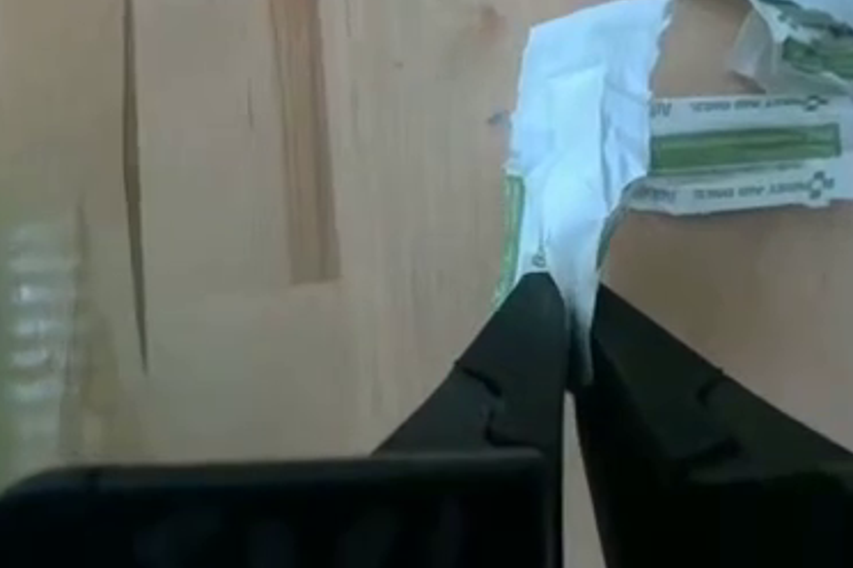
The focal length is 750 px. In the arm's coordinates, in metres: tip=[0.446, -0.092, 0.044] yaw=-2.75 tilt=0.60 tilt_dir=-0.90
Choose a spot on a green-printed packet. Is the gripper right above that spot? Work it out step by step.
Green-printed packet: pixel (551, 253)
Where the gripper would land: (589, 318)
Offset right in the image ≈ -0.003 m
Offset up in the image ≈ 0.009 m
Image right, in the arm's axes = (cos(yaw), sin(yaw)) = (cos(-2.75), sin(-2.75)) = (-0.924, -0.382)
Image up, in the arm's axes = (-sin(yaw), cos(yaw)) = (0.382, -0.924)
Move = offset right * image right + offset up * image up = -0.003 * (-0.924, -0.382) + 0.009 * (0.382, -0.924) = (0.006, -0.007) m
Target = tip + move = (0.446, -0.092) + (0.006, -0.007) = (0.452, -0.099) m
Length of the move = sqrt(0.006^2 + (-0.007)^2) = 0.009 m
Lined up (within 0.02 m)? 0.009 < 0.02, so yes
